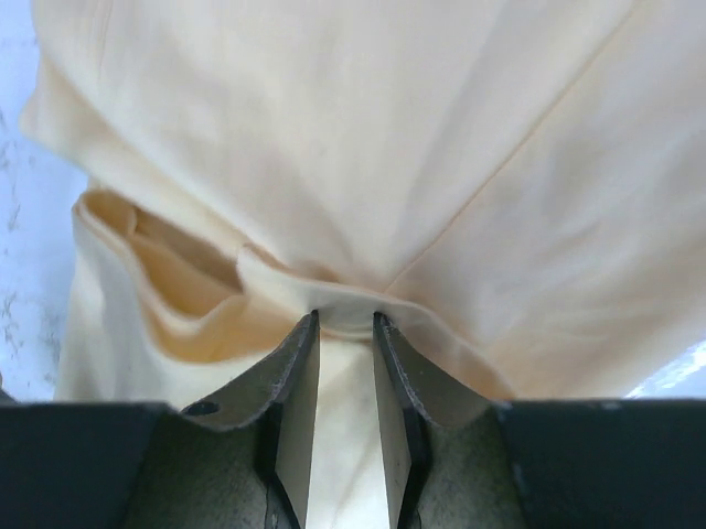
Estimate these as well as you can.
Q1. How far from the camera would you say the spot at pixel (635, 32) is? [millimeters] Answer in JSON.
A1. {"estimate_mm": 106}

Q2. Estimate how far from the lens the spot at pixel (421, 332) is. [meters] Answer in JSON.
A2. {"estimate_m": 0.145}

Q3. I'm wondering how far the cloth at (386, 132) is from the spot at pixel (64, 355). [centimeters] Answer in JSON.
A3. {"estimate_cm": 21.5}

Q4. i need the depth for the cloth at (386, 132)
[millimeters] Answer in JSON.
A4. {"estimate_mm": 128}

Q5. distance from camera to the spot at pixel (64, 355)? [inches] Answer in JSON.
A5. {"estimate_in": 9.1}

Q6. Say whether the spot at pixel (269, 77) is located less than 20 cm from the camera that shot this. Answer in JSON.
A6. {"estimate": true}

